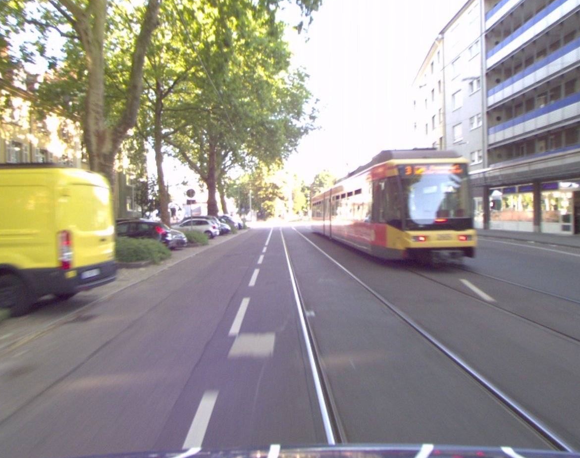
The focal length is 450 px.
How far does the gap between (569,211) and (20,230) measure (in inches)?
1027

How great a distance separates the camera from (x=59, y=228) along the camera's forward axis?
706 centimetres

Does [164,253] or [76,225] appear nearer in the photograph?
[76,225]

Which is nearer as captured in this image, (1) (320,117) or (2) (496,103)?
(2) (496,103)

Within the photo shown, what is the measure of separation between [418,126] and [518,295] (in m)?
49.7

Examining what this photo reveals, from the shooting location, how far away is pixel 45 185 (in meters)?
7.11

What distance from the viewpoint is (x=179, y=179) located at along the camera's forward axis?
51613 mm

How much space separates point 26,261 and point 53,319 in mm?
1324

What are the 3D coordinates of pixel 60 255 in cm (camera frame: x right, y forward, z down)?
(-366, 705, 42)

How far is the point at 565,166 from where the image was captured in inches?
887

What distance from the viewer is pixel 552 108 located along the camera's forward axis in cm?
2567

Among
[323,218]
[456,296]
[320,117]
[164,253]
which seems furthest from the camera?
[320,117]

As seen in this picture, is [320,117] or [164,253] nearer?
[164,253]

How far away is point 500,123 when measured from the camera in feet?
109

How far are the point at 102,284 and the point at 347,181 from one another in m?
12.2

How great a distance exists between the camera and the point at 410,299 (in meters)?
8.52

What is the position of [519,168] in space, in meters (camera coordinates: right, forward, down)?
(13.33, 26.75, -3.54)

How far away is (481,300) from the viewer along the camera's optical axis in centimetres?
831

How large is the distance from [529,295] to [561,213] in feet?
63.9

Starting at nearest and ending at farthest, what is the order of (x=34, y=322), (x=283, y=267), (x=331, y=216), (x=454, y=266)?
(x=34, y=322)
(x=454, y=266)
(x=283, y=267)
(x=331, y=216)

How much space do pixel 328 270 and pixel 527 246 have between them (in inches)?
460

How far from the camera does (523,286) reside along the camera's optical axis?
981 centimetres

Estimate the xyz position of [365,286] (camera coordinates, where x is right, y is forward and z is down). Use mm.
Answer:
(1645, 10123, 1264)
